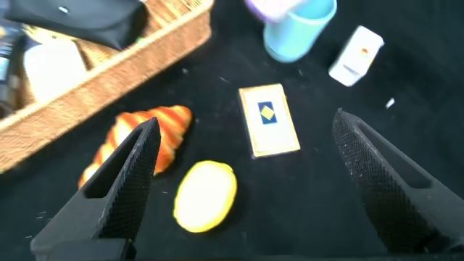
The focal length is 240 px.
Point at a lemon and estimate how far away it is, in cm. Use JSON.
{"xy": [206, 191], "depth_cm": 23.9}
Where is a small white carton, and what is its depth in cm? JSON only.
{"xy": [349, 69], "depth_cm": 33.8}
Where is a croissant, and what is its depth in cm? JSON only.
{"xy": [172, 116], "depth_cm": 29.0}
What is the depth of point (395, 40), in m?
0.412
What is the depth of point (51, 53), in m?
0.306
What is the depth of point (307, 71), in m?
0.370
